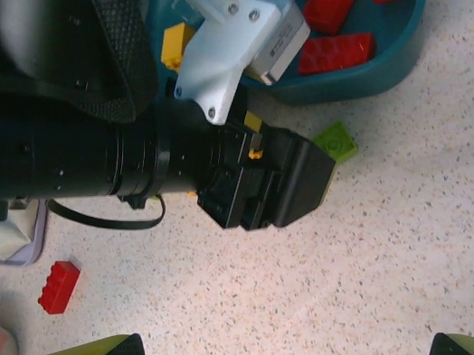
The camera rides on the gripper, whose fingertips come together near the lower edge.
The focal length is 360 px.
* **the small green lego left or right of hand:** right
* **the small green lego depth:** 30 centimeters
